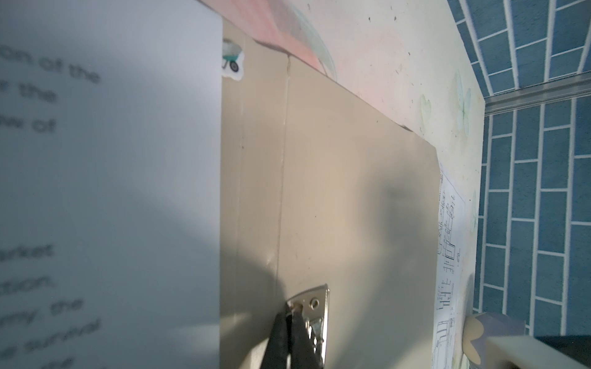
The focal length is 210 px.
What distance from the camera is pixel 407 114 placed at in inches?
8.19

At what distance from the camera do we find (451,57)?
1.021 feet

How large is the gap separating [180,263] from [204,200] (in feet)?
0.070

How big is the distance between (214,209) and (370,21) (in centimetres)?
16.8

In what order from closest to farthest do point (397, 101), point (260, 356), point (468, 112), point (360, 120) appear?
1. point (260, 356)
2. point (360, 120)
3. point (397, 101)
4. point (468, 112)

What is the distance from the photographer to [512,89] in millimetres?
514

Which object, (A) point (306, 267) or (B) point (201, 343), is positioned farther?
(A) point (306, 267)

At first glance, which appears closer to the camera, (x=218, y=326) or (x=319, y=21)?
(x=218, y=326)

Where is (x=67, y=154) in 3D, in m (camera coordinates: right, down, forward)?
(-0.059, -0.007, 0.052)

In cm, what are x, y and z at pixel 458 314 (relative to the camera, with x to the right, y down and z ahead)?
(29.4, 22.0, 37.0)

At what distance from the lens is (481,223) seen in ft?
1.770

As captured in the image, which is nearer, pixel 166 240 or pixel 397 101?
pixel 166 240

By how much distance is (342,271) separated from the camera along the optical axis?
0.125 meters

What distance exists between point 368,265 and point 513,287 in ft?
1.931

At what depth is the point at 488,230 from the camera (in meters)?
0.528

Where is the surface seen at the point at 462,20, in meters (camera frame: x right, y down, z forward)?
(0.259, -0.237, 0.355)

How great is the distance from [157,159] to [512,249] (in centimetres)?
71.2

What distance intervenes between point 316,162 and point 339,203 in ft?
0.096

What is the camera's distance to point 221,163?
0.078m

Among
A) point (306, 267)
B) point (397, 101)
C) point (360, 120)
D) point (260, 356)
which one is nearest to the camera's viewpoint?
point (260, 356)

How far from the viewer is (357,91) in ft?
0.479

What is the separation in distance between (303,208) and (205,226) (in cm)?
4.8

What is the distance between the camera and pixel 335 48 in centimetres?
13.1
